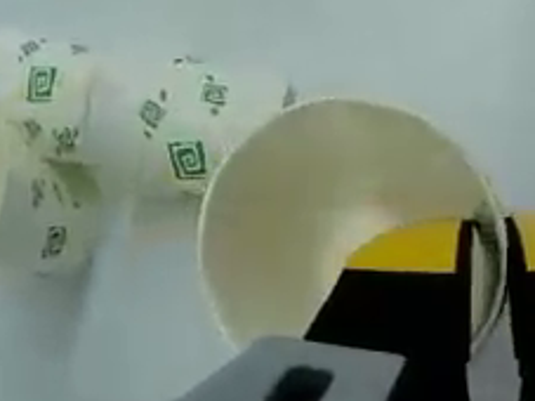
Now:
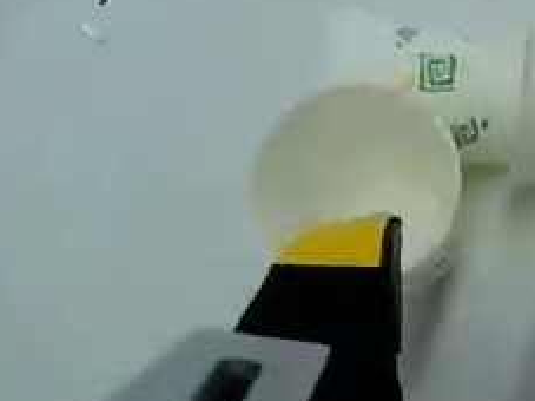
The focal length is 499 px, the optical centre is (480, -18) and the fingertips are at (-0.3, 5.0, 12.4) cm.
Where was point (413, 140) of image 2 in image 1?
[14, 149]
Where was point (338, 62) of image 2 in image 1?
out of view
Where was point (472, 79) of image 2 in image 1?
[64, 91]
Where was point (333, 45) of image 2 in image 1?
out of view
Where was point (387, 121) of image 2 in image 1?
out of view
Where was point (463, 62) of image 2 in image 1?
[62, 74]
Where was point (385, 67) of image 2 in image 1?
[6, 79]
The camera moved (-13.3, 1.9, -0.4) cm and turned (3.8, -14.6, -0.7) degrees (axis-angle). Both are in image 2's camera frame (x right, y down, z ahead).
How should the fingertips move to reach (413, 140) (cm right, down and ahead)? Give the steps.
Match in image 1: (14, 149)
Lens distortion: too large to triangulate
Depth ≈ 16.0 cm
Right of the camera ≈ -2.2 cm
Down from the camera ≈ 5.3 cm
From the fingertips = (right, down, depth) − fingertips = (-2.2, 5.3, 16.0) − (-0.3, 5.0, 12.4) = (-1.9, 0.3, 3.6) cm
Would closing now pinch that exact spot? no
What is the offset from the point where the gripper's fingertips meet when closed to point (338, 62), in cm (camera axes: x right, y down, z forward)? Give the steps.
Match in image 1: out of view, so can't triangulate
Depth ≈ 19.9 cm
Right of the camera ≈ -5.9 cm
Down from the camera ≈ 3.3 cm
From the fingertips = (right, down, depth) − fingertips = (-5.9, 3.3, 19.9) − (-0.3, 5.0, 12.4) = (-5.6, -1.7, 7.5) cm
Would closing now pinch that exact spot? no
